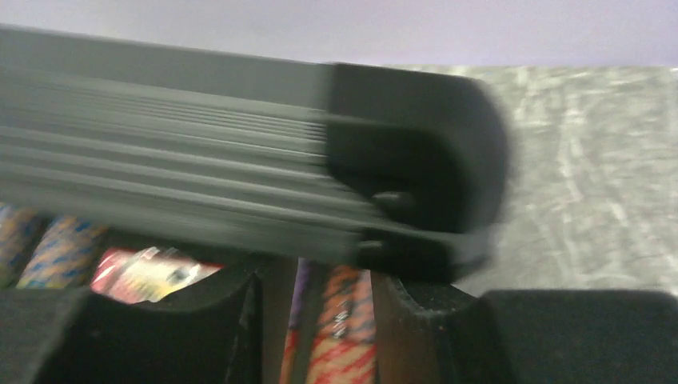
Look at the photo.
Q: How distant is the surface at x=228, y=326 from the surface at x=190, y=131?
A: Around 0.05 metres
Q: How far does the camera sit from the surface at x=190, y=131?
A: Around 0.09 metres
Q: How far off is the surface at x=336, y=157 from whoever took this picture?
A: Around 0.08 metres
